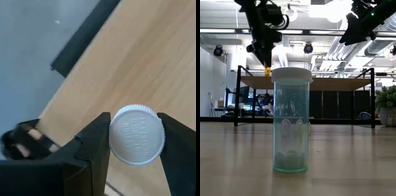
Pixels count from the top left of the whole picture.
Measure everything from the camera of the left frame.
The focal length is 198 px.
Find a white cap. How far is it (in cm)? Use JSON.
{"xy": [136, 134], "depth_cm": 9.3}
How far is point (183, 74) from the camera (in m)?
0.164
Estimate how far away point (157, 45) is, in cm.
16.7
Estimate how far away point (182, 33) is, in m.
0.165
